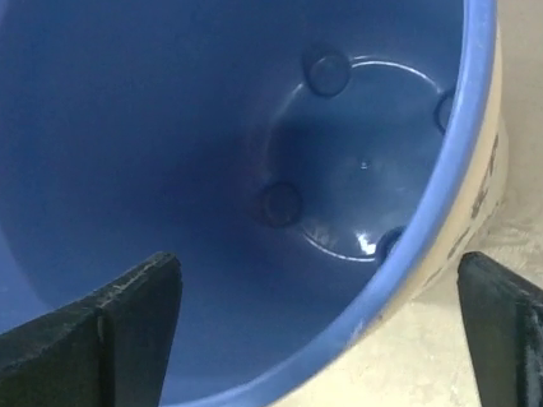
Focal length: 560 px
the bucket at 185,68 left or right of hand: left
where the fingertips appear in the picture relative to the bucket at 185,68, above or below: below
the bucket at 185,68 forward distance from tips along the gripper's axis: 19.8 centimetres
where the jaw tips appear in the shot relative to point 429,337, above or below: above
